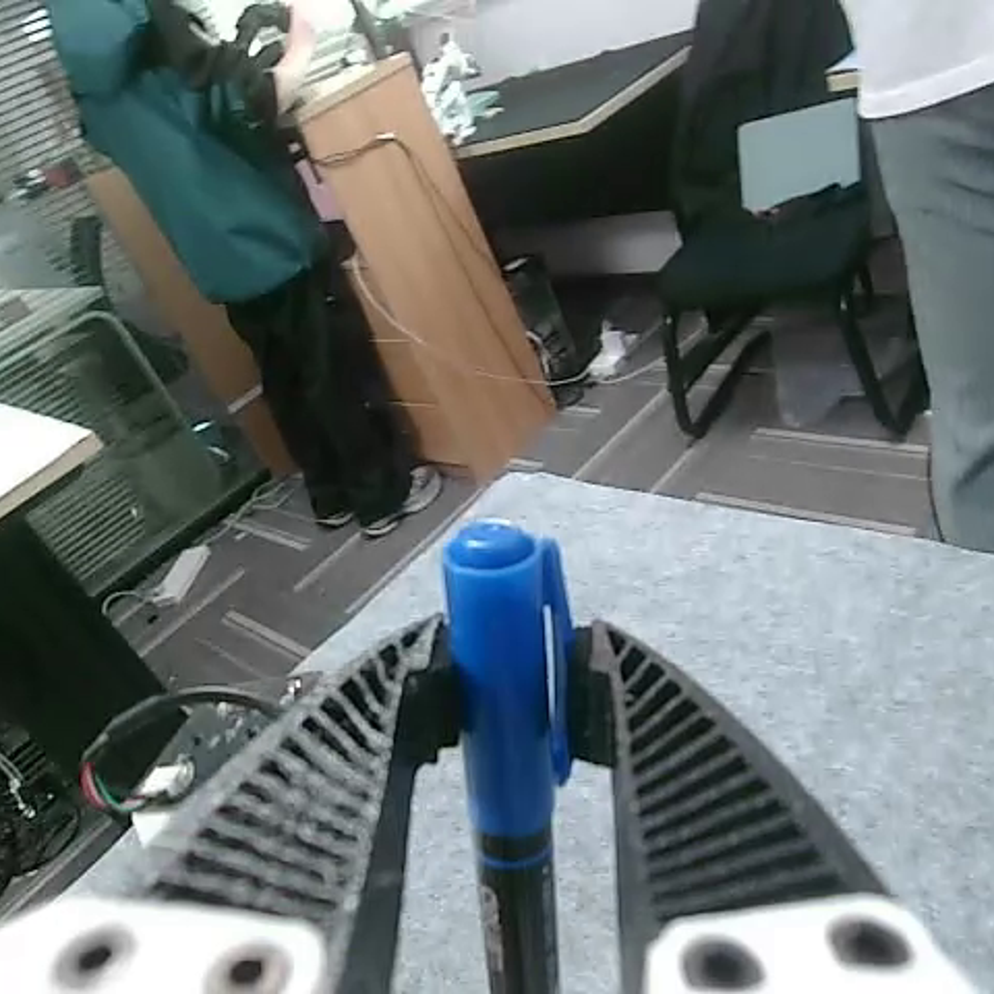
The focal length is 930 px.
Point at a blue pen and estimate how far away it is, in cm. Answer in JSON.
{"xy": [508, 616], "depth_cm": 12.2}
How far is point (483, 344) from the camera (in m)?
2.006
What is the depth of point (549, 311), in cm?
216.6
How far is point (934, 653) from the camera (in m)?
0.484
